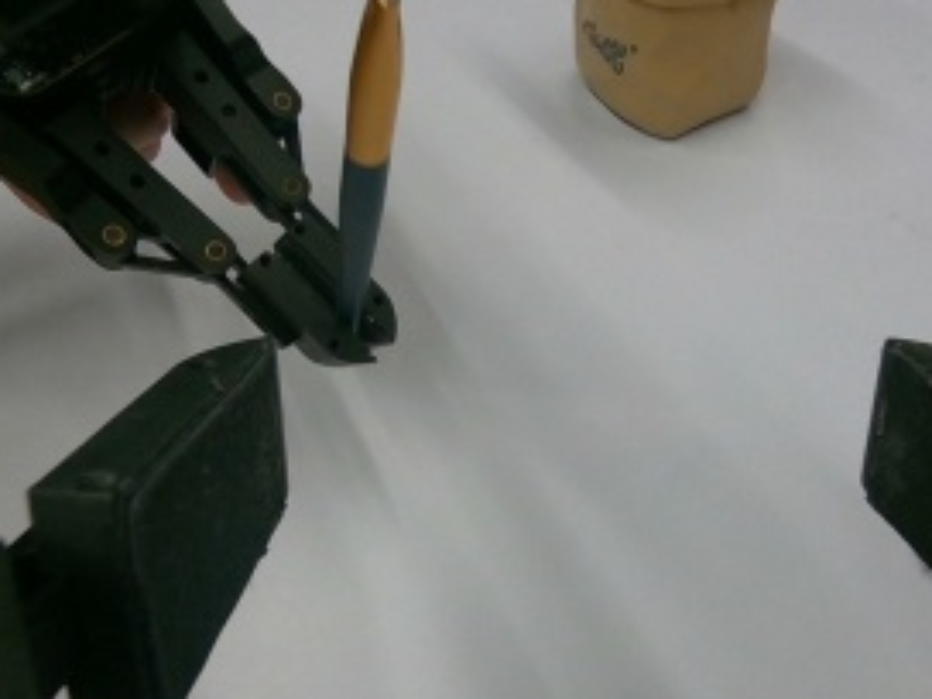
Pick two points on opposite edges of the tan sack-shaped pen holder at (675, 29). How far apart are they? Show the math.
True span: about 7.6 cm
Opposite edges: (577, 29), (769, 29)
Span in the image = 769 - 577 = 192 px
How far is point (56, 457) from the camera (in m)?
0.239
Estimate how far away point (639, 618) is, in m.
0.189
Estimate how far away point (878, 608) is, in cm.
18.4
